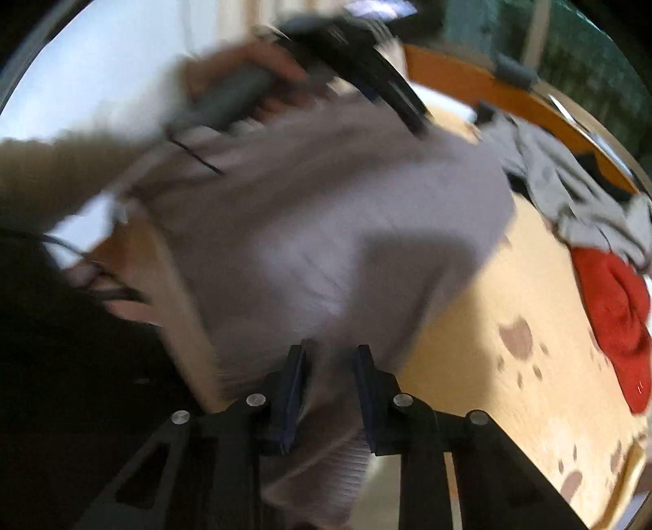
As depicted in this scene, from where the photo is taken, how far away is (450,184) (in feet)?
0.798

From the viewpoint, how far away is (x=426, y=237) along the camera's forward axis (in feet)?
0.636

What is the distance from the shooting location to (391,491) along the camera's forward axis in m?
0.101

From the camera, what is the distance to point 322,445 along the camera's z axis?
0.113 metres

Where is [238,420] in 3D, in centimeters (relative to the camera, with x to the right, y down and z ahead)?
(-2.9, 4.2, 6.7)

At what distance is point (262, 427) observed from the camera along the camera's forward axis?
0.069m

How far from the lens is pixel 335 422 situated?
0.121 metres

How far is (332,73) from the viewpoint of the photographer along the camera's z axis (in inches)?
5.09

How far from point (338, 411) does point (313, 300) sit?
0.069 m

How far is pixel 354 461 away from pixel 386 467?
19 millimetres

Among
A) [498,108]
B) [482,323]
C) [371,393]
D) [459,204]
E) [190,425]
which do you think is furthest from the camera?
[498,108]

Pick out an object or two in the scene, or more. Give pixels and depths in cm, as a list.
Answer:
- sweater [326,228]: 18.4 cm

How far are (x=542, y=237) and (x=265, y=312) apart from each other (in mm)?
348

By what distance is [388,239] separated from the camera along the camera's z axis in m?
0.188

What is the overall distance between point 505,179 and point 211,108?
362mm

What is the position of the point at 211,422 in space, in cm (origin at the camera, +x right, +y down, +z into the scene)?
(-3.9, 4.5, 6.7)

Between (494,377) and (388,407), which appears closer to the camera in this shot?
(388,407)
